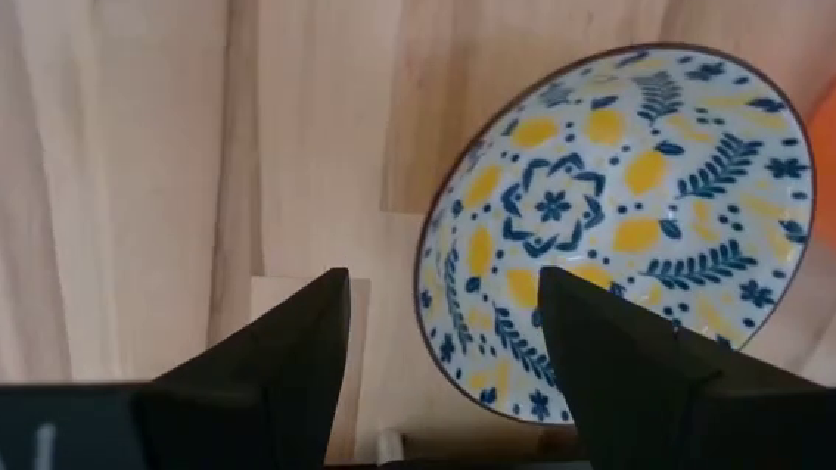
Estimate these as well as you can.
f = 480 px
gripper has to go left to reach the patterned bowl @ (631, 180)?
nope
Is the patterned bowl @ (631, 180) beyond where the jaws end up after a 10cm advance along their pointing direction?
nope
